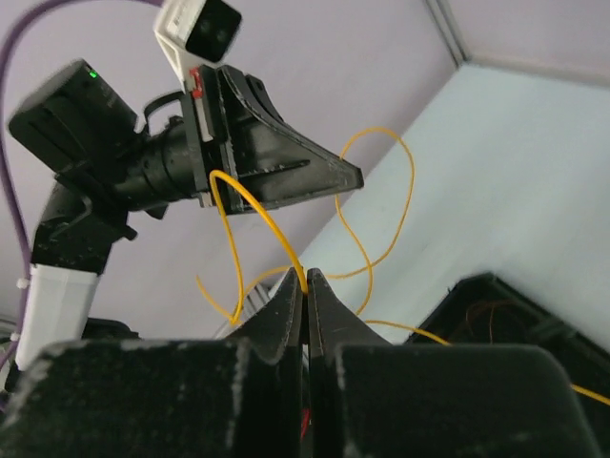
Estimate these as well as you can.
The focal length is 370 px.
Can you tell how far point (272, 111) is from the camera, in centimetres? Estimated at 27.6 centimetres.
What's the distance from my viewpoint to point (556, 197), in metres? Close to 0.584 metres.
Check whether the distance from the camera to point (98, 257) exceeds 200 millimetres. yes
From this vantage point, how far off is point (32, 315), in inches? 13.6 inches, roughly.
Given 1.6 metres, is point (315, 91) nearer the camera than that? yes
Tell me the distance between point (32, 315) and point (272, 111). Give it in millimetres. Best guess: 294 millimetres.
